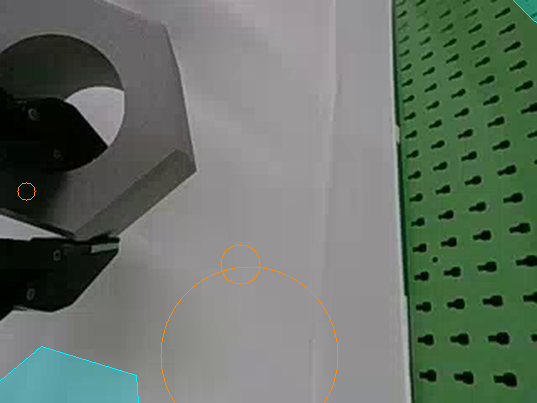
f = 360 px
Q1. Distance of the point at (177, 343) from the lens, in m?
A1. about 0.315 metres

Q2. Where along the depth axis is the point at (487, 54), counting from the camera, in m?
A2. about 0.708 metres

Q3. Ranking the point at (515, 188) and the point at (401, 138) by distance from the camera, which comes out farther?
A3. the point at (401, 138)

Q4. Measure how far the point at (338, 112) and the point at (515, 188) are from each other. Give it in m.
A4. about 0.300 metres

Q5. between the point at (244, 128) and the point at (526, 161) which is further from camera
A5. the point at (526, 161)

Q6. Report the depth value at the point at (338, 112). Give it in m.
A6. about 0.627 metres

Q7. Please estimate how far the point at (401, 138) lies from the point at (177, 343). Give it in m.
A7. about 0.646 metres

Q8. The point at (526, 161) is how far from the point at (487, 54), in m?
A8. about 0.270 metres

